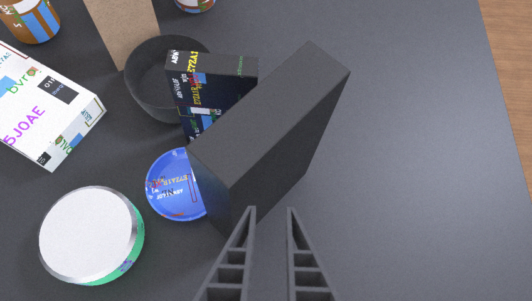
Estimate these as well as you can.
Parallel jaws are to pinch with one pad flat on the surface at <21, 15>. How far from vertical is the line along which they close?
90 degrees
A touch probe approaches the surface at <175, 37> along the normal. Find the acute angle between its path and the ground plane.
5 degrees
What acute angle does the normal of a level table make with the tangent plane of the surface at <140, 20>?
0 degrees
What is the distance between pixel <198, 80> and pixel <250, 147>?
106 millimetres
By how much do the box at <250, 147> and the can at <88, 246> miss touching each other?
62 millimetres
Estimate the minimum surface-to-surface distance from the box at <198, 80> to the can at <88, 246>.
81 millimetres
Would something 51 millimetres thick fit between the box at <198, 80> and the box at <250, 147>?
no
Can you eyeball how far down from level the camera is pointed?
66 degrees
